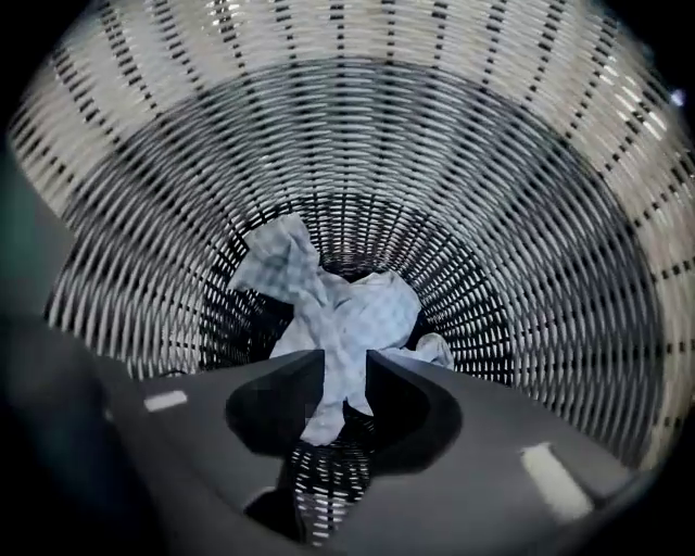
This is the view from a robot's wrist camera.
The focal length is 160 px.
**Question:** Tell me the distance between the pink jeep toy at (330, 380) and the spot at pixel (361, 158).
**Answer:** I don't see any pink jeep toy in this image.

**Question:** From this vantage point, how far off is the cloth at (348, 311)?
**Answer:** Estimated at 177 mm.

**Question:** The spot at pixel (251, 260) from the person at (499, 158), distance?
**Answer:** The camera can't see the person from here.

